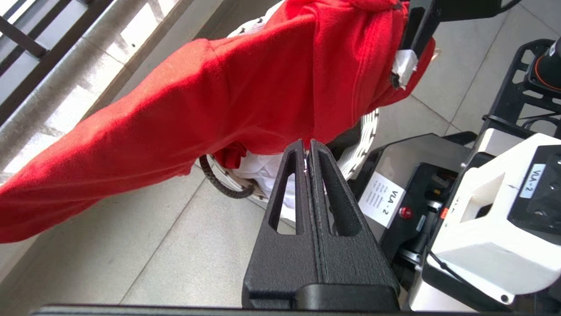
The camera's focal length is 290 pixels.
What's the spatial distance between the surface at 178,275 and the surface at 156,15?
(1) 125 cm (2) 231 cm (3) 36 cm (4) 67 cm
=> (4)
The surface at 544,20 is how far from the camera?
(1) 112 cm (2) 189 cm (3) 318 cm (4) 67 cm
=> (1)
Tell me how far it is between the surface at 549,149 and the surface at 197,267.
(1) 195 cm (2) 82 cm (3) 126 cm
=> (2)
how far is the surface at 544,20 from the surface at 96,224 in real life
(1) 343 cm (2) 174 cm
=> (2)
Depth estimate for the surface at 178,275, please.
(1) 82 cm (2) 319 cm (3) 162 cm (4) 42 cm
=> (1)
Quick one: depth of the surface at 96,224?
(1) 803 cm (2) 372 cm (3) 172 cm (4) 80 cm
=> (4)
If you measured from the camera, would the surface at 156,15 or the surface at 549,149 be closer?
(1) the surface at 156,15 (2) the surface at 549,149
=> (2)
